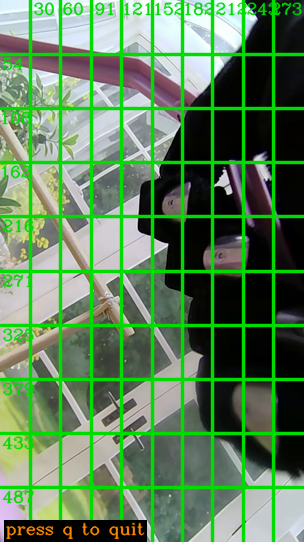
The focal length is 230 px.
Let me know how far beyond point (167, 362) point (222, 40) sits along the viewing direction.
approx. 115 millimeters
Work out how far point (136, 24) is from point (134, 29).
approx. 19 millimeters
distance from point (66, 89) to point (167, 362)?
approx. 699 millimeters
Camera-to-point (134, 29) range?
approx. 607 millimeters
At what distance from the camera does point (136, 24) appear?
approx. 611 millimeters
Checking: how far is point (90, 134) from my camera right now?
approx. 552 millimeters
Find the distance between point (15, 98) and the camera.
approx. 557 millimeters
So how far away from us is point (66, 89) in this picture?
approx. 573 millimeters
